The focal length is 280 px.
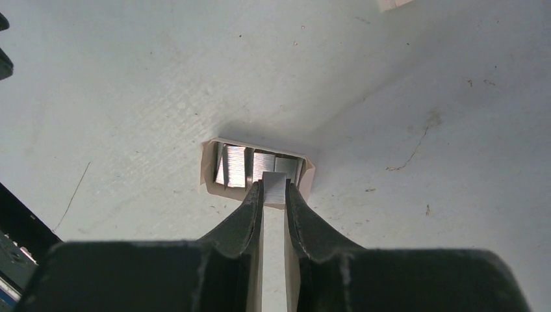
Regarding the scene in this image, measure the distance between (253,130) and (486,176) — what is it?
134 mm

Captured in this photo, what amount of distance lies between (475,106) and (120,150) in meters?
0.207

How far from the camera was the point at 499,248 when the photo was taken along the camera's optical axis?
173 mm

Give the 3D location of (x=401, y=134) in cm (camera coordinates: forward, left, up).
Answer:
(15.3, -6.8, 1.2)

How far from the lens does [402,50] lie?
0.451 feet

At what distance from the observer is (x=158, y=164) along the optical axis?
0.178 m

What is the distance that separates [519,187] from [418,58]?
9.6 cm

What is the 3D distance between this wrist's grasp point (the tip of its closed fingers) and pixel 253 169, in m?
0.020

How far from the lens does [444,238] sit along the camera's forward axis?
6.87 inches

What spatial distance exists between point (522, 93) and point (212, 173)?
0.168 meters

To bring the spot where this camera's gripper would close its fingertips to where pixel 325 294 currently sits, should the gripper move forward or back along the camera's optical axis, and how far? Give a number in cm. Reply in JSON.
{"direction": "back", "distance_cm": 10.9}

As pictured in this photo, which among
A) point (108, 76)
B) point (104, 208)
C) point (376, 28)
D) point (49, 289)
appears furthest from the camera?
point (104, 208)

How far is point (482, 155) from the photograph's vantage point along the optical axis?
0.152 meters

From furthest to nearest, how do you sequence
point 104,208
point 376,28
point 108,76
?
point 104,208
point 108,76
point 376,28

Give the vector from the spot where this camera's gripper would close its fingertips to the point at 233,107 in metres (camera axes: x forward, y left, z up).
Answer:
(0.009, 0.023, 0.044)

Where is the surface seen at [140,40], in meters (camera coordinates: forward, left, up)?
(0.150, 0.074, 0.062)

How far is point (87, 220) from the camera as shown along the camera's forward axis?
8.02 inches

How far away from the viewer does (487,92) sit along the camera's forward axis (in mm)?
140

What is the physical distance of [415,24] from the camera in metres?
0.133

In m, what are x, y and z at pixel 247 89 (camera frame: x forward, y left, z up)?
(0.154, 0.017, 0.037)

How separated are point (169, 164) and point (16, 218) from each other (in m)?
0.146

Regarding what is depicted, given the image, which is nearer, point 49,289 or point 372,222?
point 49,289

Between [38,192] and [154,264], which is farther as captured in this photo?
[38,192]

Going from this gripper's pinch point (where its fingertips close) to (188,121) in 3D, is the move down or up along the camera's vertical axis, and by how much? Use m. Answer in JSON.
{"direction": "up", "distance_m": 0.037}

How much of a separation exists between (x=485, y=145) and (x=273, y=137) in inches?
4.57

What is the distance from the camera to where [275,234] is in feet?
0.606

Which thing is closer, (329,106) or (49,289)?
(49,289)
